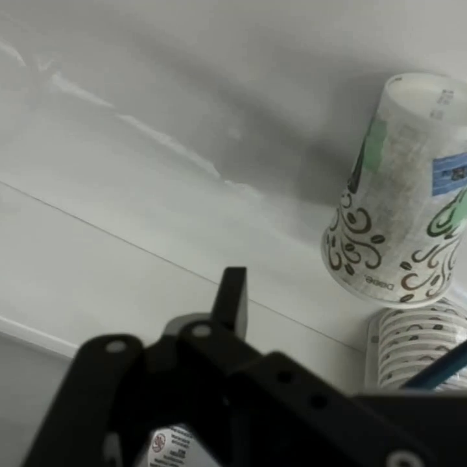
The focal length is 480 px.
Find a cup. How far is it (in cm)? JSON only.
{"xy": [405, 205], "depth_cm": 24.3}
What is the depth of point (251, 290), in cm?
44.4
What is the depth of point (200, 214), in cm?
37.4
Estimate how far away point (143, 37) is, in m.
0.271
